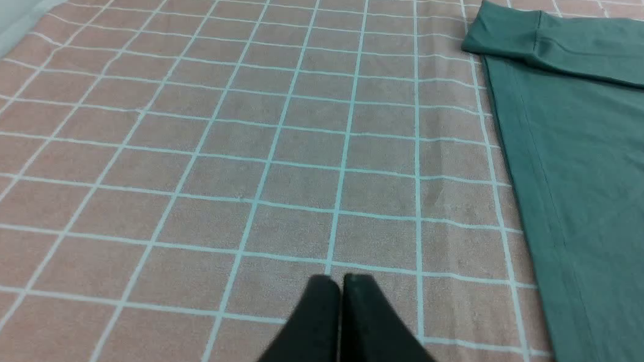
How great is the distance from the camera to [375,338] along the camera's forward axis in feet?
0.287

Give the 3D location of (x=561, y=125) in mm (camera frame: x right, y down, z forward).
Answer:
(169, -40, 389)

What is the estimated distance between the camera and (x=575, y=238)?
0.306m

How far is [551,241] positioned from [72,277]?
0.829ft

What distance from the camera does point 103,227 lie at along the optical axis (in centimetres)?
30.5

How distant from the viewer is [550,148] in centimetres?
36.8

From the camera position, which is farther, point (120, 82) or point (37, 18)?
point (37, 18)

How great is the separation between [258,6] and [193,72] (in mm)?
134

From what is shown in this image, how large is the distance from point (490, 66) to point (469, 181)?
0.150 m

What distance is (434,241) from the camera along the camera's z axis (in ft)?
0.996

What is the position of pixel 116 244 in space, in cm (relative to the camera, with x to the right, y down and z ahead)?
(-10.9, 3.4, 29.6)

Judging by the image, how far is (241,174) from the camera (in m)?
0.342

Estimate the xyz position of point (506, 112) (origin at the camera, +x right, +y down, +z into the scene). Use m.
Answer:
(0.135, -0.050, 0.401)

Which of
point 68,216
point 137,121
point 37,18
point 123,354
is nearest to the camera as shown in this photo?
point 123,354

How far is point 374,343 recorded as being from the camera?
0.086 m

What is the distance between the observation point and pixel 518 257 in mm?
296

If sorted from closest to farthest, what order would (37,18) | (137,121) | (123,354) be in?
(123,354) < (137,121) < (37,18)

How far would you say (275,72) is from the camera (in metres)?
0.437

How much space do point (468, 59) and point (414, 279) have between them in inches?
9.68

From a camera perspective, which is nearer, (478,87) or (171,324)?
(171,324)

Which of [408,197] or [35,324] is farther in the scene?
[408,197]

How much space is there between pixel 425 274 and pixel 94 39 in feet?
1.137

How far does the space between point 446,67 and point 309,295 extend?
0.379m
